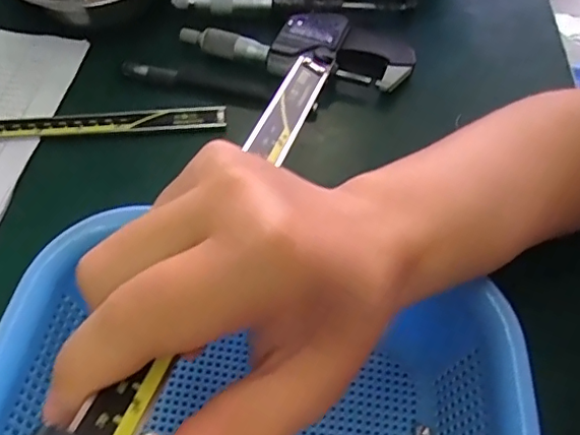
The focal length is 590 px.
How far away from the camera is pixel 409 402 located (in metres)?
0.288

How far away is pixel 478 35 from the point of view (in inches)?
17.47

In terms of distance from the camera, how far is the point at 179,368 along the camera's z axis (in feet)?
0.503

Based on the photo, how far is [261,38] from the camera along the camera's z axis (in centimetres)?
40.4

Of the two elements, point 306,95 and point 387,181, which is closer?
point 387,181

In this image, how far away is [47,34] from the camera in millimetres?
418

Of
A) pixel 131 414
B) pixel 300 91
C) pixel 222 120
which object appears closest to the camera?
pixel 131 414

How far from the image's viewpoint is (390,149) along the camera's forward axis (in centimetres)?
39.5

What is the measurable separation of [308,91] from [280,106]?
2.1cm

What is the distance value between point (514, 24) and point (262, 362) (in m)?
0.357

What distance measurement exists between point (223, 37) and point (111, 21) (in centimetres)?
8.4

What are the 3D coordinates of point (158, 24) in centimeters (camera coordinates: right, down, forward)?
(-9.2, -13.5, 40.6)

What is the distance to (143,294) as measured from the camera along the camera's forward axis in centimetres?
14.0

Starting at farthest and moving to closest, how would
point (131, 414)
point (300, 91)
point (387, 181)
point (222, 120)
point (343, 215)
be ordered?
point (222, 120) > point (300, 91) > point (387, 181) > point (343, 215) > point (131, 414)

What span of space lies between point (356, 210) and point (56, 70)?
0.288 meters

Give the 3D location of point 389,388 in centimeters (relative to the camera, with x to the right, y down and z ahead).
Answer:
(4.9, 8.4, 29.1)

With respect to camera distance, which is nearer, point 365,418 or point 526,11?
point 365,418

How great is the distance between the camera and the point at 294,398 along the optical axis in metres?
0.159

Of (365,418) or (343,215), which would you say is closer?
(343,215)

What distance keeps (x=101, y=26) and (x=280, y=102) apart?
0.213 metres

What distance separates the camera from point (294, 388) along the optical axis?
0.160 m

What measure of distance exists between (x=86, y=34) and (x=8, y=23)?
0.068 m

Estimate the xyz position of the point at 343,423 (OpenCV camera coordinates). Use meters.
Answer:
(0.026, 0.098, 0.282)
